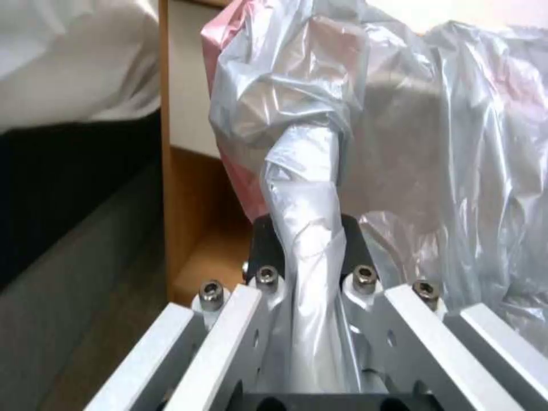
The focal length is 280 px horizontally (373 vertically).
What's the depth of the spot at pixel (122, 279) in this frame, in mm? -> 573 millimetres
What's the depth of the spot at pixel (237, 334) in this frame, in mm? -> 74 millimetres
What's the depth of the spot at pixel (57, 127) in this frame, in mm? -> 302 millimetres
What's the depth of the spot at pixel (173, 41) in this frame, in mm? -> 350 millimetres
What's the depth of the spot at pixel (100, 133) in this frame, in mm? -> 375 millimetres
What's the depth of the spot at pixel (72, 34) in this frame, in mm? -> 285 millimetres
